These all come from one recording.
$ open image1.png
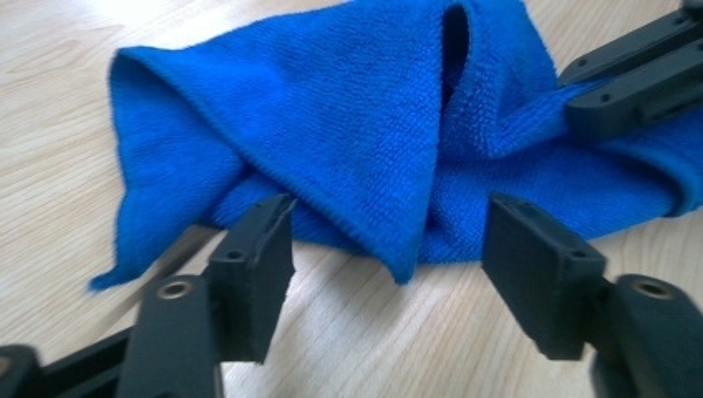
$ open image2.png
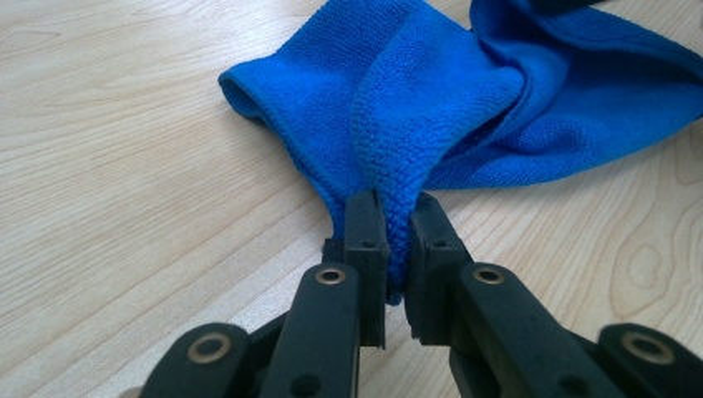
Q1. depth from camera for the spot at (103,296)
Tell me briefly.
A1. Depth: 12.0 centimeters.

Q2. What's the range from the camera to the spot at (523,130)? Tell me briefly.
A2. The depth is 16.1 centimeters.

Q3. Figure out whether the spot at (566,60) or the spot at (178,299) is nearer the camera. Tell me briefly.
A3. Pretty sure it's the spot at (178,299).

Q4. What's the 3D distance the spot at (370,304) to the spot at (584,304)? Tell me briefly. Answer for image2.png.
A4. approx 11.0 centimeters

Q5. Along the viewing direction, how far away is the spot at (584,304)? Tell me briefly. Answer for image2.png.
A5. Its depth is about 14.1 centimeters.

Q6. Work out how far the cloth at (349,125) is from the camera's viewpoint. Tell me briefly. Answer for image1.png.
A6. I'd estimate 12.8 centimeters.

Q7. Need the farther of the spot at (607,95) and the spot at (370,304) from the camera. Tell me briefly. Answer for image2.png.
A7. The spot at (607,95) is more distant.

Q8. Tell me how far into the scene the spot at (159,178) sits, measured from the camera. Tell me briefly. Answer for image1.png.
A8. Roughly 13.3 centimeters from the viewpoint.

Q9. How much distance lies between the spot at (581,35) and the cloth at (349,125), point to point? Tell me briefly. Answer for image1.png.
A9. They're about 22.2 centimeters apart.

